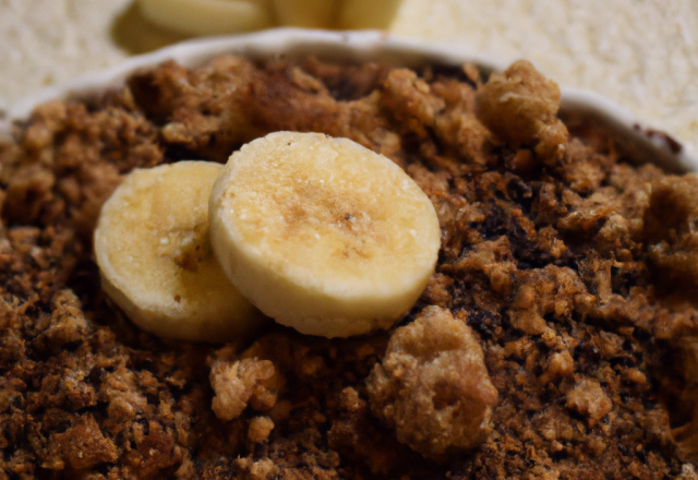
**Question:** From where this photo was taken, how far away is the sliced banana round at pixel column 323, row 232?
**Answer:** 4.9 inches.

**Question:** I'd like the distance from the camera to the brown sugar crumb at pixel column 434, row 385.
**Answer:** 4.6 inches.

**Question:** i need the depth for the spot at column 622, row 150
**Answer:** 5.9 inches.

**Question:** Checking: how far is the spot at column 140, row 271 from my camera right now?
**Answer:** 5.2 inches.

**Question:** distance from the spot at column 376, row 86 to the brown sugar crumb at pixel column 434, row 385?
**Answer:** 2.2 inches.

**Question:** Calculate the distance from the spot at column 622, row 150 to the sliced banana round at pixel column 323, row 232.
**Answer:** 2.1 inches.

